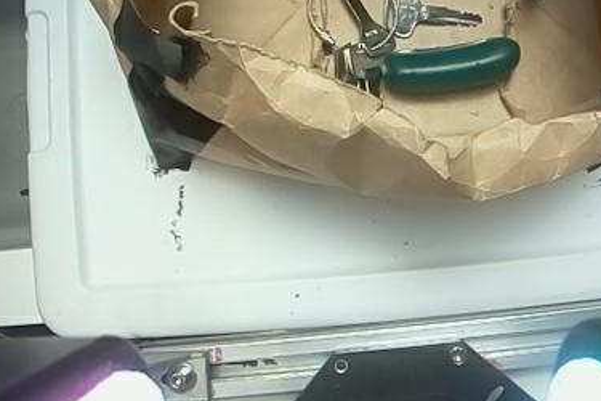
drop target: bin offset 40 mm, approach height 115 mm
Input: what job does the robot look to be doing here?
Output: Probably picking items from a paper bag
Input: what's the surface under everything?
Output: A white plastic tray or lid
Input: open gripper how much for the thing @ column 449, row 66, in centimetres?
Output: approximately 2.4 cm
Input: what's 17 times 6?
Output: 102
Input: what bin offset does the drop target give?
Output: The bin offset is 40 mm.
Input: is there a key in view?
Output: Yes, a silver key is near the top of the photo.
